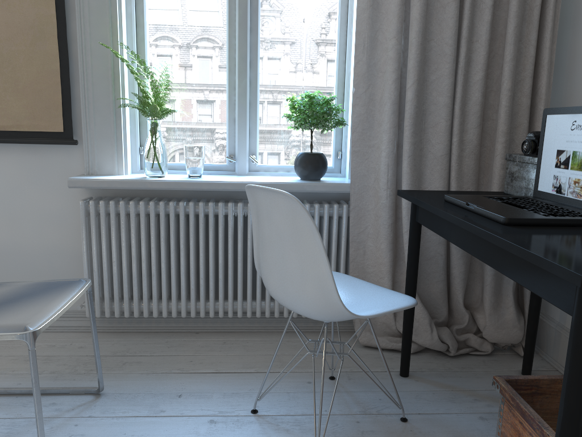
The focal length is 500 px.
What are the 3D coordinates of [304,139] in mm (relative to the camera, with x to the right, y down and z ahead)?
(66, -433, 2482)

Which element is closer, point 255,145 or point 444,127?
point 444,127

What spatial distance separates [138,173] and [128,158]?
94mm

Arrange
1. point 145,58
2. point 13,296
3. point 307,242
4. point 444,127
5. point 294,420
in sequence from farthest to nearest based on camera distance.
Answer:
point 145,58
point 444,127
point 294,420
point 13,296
point 307,242

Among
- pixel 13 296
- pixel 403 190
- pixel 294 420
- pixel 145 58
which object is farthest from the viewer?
pixel 145 58

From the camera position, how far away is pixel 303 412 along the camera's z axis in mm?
1789

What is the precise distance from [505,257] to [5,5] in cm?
219

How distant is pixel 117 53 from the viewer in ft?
6.86

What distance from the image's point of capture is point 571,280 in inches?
34.7

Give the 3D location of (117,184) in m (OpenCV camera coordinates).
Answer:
(-0.74, -0.19, 2.16)

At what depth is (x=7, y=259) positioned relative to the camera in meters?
2.38

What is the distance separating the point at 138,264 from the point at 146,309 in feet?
0.70

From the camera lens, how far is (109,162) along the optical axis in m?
2.30

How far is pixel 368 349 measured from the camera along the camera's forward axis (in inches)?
91.0

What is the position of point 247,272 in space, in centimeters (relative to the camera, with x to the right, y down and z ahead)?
(-20, 20, 232)

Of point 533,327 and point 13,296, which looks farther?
point 533,327

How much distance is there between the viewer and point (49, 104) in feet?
7.29

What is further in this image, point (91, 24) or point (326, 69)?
point (326, 69)

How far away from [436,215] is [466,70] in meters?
0.77

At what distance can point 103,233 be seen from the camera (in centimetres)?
224

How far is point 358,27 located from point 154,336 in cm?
166

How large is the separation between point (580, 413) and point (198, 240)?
1800 millimetres

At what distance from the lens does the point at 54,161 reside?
2308 mm
